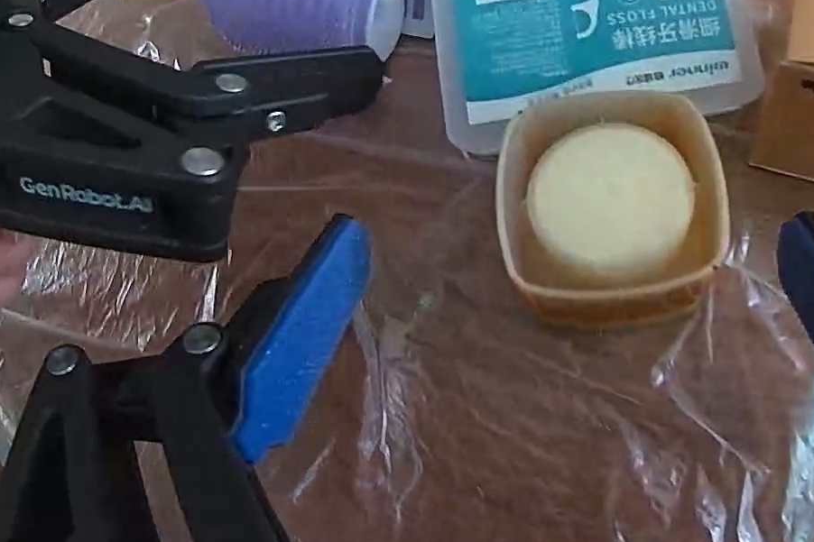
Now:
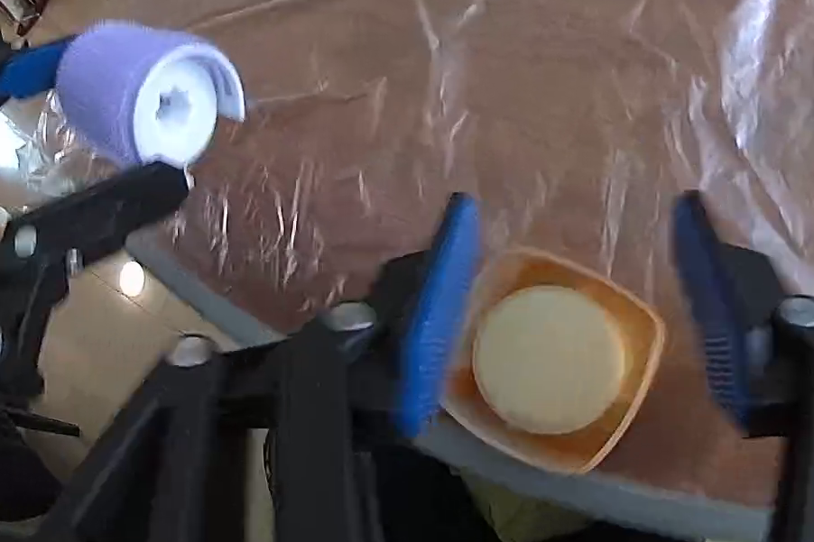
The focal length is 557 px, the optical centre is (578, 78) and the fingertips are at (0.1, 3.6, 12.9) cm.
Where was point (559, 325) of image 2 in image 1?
out of view
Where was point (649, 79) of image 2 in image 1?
[686, 467]
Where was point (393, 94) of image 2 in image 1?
[317, 405]
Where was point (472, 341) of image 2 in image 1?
out of view
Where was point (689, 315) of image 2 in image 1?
out of view
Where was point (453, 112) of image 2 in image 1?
[403, 458]
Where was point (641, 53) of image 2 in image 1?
[676, 422]
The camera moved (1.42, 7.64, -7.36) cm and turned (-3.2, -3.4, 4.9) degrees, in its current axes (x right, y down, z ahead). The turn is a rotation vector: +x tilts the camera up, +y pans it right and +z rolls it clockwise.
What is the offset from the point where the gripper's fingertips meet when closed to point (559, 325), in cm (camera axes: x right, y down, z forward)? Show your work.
Same point in image 1: out of view, so can't triangulate
Depth ~ 11.1 cm
Right of the camera ~ -0.4 cm
Down from the camera ~ 5.3 cm
Offset = (right, down, depth) - fingertips = (-0.4, 5.3, 11.1) - (0.1, 3.6, 12.9) = (-0.5, 1.7, -1.8) cm
Between the fingers? maybe
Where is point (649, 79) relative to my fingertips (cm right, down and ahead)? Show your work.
Same point in image 1: (686, 467)
Lens distortion: too large to triangulate
Depth ~ 17.5 cm
Right of the camera = (x - centre x) * depth / focal length = (649 - 578) * 17.5 / 557 = 2.2 cm
Down from the camera = (y - centre y) * depth / focal length = (79 - 78) * 17.5 / 557 = 0.0 cm
Offset = (right, down, depth) - fingertips = (2.2, 0.0, 17.5) - (0.1, 3.6, 12.9) = (2.1, -3.6, 4.6) cm
Between the fingers? no
